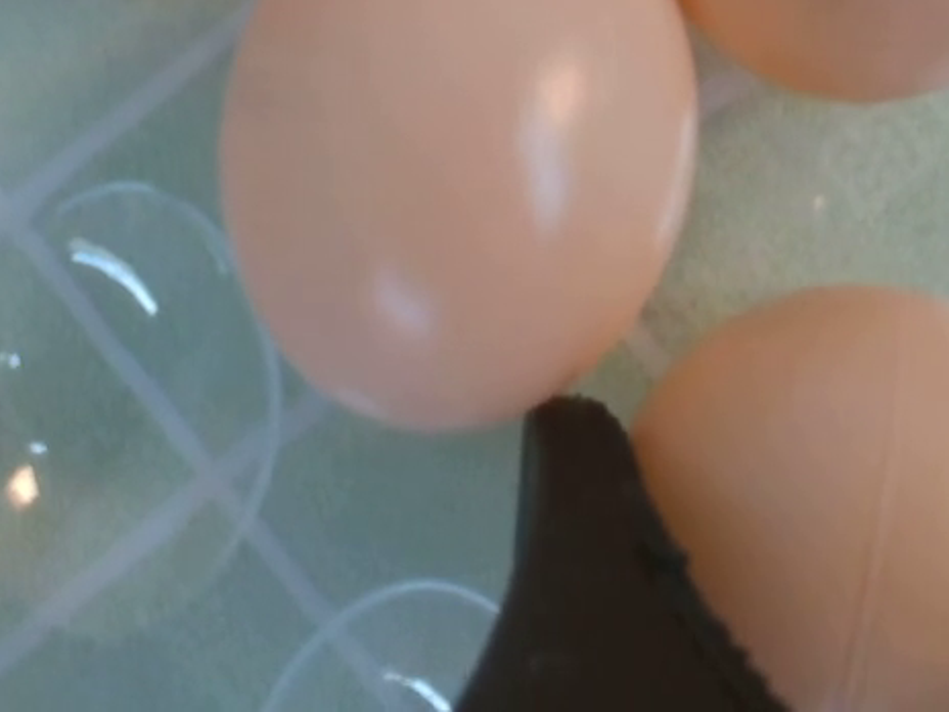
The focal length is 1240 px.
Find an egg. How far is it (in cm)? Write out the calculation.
Location: (455, 129)
Edge pixels: (231, 80), (687, 194)
Apparent size = sqrt((687 - 231)**2 + (194 - 80)**2) = 470 px
True size ~ 4.3 cm
Distance from the camera = focal length * true size / apparent size = 1240 * 4.3 / 470 = 11.3 cm
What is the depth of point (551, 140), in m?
0.105
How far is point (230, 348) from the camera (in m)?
0.146
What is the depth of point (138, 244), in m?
0.147
